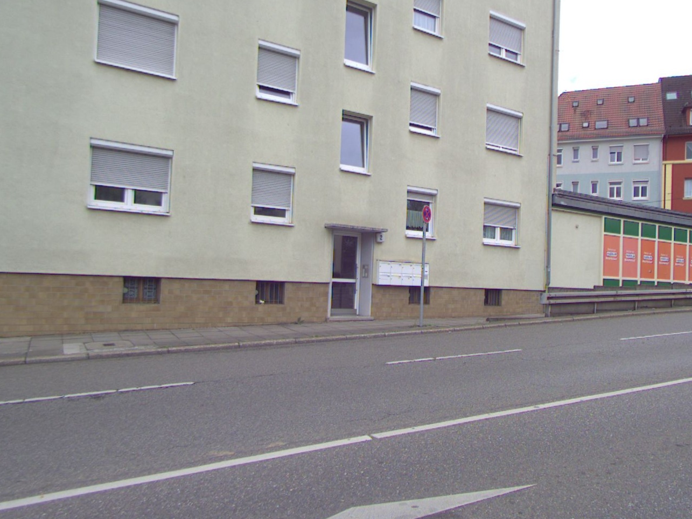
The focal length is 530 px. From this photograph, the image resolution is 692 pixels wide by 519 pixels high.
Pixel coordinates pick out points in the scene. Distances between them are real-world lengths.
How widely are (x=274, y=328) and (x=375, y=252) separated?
154 inches

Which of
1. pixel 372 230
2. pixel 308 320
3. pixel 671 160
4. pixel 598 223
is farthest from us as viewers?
pixel 671 160

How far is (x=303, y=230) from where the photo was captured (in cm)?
1351

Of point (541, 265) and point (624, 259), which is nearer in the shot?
point (541, 265)

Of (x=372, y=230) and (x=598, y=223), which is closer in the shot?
(x=372, y=230)

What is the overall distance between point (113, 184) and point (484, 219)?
1071 cm

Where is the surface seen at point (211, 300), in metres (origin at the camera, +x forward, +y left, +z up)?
(12.44, 3.09, -0.91)

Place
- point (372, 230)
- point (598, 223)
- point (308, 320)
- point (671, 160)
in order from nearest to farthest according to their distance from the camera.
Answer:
point (308, 320)
point (372, 230)
point (598, 223)
point (671, 160)

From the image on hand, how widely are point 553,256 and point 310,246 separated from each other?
368 inches

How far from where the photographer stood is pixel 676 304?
17919 millimetres

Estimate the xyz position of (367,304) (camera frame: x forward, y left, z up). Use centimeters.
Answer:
(1448, -58, -119)

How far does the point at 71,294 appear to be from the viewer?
1104 centimetres

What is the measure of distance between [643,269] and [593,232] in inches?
132

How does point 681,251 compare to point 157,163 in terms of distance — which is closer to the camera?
point 157,163

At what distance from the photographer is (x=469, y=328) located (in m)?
12.7

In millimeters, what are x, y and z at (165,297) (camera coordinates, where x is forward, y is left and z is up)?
(11955, 3995, -822)

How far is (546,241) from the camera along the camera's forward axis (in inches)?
705

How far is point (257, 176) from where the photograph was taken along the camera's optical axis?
13.1 metres

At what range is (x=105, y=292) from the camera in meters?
11.4

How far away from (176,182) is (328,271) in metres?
4.45

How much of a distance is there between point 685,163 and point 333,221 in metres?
48.0

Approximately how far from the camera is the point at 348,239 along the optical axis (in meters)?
16.4

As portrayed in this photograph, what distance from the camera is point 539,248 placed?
17770 millimetres
